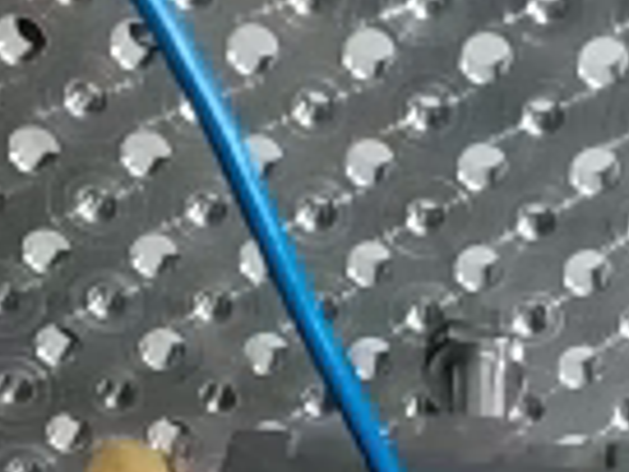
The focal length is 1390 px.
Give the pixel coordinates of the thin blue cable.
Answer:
(196, 94)

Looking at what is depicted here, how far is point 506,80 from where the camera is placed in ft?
0.774

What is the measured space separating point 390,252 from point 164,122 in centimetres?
4.6

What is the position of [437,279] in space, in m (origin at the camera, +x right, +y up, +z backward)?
(0.022, -0.008, -0.253)

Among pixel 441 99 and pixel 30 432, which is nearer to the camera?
pixel 441 99

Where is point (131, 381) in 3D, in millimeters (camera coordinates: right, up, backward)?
(-35, -28, -271)

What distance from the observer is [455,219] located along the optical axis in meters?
0.248

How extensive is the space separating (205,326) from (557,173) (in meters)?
0.072

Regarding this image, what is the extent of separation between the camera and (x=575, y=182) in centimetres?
24.2

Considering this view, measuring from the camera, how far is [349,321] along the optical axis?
0.260 meters

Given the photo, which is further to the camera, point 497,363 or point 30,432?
point 30,432

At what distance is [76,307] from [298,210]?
4.7cm

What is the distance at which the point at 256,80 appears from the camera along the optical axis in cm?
24.1

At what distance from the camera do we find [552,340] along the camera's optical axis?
0.256 meters

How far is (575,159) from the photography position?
0.788 ft

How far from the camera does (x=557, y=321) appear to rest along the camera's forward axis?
10.00 inches

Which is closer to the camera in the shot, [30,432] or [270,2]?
[270,2]

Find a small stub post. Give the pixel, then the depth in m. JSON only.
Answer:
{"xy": [474, 372], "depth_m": 0.253}
